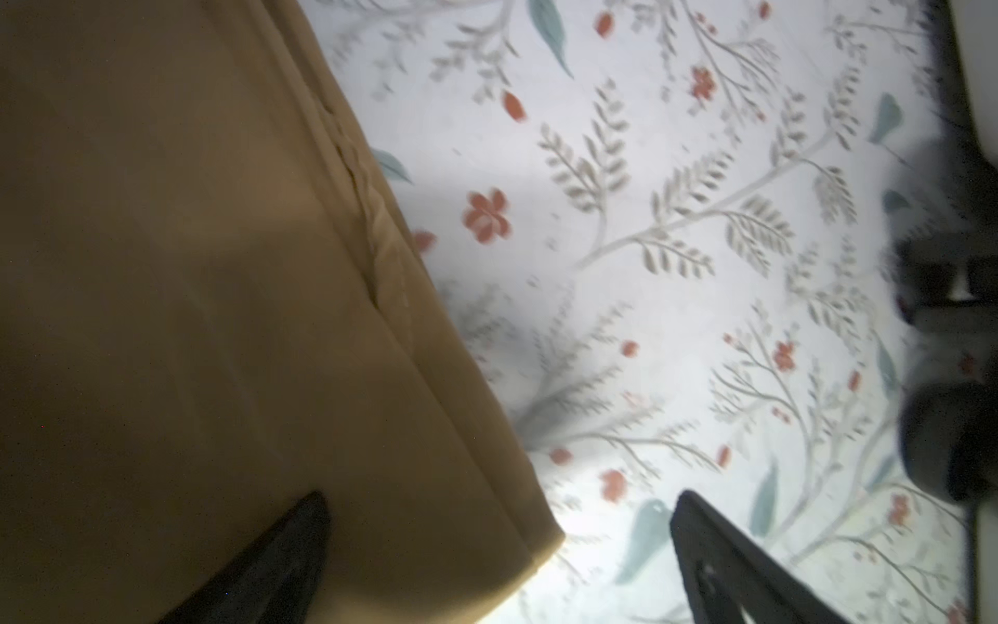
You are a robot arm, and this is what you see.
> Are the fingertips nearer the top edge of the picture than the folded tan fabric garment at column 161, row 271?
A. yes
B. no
B. no
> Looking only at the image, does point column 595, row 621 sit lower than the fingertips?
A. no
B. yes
B. yes
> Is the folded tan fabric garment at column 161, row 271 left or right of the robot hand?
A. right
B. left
B. left
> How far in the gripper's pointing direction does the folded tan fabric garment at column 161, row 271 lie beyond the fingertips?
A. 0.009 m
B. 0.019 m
B. 0.019 m
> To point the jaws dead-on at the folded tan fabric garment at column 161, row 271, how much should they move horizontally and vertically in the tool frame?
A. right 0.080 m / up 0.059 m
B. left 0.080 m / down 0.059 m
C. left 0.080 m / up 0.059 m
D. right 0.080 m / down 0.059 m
C. left 0.080 m / up 0.059 m
